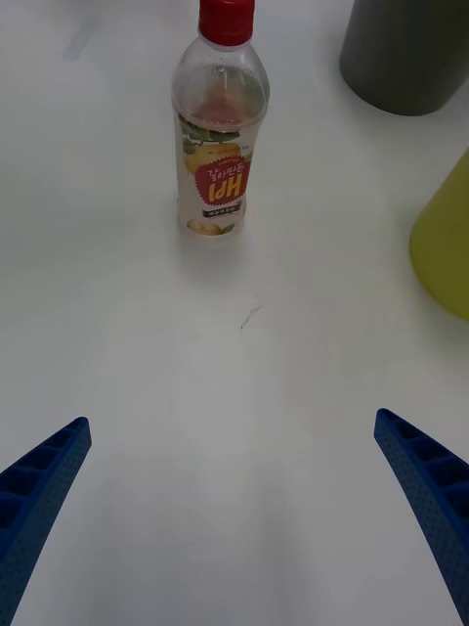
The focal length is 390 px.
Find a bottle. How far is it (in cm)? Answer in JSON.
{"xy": [220, 96], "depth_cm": 23.6}
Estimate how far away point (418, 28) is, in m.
0.383
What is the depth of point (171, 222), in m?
0.386
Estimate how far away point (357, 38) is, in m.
0.439
